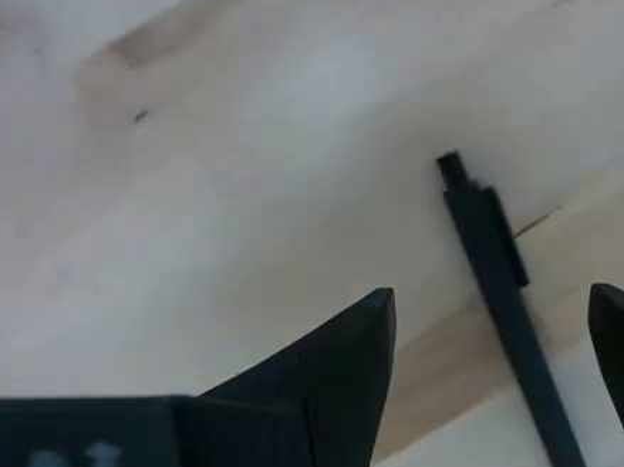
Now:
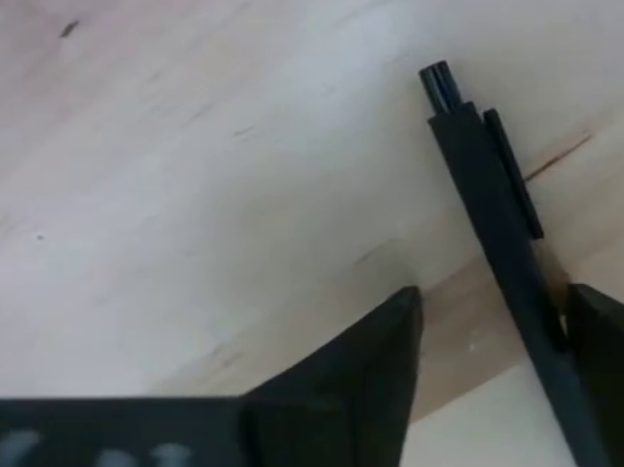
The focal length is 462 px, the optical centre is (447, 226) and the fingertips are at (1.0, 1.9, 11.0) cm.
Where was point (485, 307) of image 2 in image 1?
[479, 341]
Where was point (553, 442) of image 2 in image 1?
[536, 462]
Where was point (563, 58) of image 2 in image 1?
[539, 149]
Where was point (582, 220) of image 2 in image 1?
[555, 272]
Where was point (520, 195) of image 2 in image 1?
[512, 250]
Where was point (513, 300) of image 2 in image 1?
[502, 335]
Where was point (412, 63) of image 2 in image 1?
[422, 148]
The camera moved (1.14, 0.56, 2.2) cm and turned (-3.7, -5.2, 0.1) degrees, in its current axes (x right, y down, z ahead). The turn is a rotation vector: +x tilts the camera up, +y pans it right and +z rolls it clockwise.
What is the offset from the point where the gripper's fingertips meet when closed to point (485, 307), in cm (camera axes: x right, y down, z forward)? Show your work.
In image 1: (479, 341)
Lens distortion: small
Without the rotation = (479, 341) rotated by (3.7, 5.2, -0.1) degrees = (521, 311)
Parallax in x = 521 - 485 = 36 px
Pixels from centre = 521 - 447 = 74 px
Depth = (focal length · move right - pixels from centre · move ahead) / parallax = (462 · 1.14 - 74 · 2.2) / 36 = (526.68 - 162.8) / 36 = 363.88 / 36 = 10.1 cm
Right of the camera = (x - centre x) · depth / focal length = (485 - 447) · 10.1 / 462 = 0.8 cm
Down from the camera = (y - centre y) · depth / focal length = (307 - 226) · 10.1 / 462 = 1.8 cm
Offset = (right, down, depth) - fingertips = (0.8, 1.8, 10.1) - (1.0, 1.9, 11.0) = (-0.2, -0.1, -0.9) cm
Between the fingers? yes
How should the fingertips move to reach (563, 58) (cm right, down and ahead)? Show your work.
In image 1: (539, 149)
Lens distortion: small
Without the rotation = (539, 149) rotated by (3.7, 5.2, -0.1) degrees = (585, 116)
Parallax in y = 116 - 58 = 58 px
Pixels from centre = 116 - 226 = -110 px
Depth = (focal length · move down - pixels from centre · move ahead) / parallax = (462 · 0.56 - (-110) · 2.2) / 58 = (258.72 - (-242)) / 58 = 500.72 / 58 = 8.6 cm
Right of the camera = (x - centre x) · depth / focal length = (563 - 447) · 8.6 / 462 = 2.2 cm
Down from the camera = (y - centre y) · depth / focal length = (58 - 226) · 8.6 / 462 = -3.1 cm
Offset = (right, down, depth) - fingertips = (2.2, -3.1, 8.6) - (1.0, 1.9, 11.0) = (1.2, -5.0, -2.4) cm
Between the fingers? no
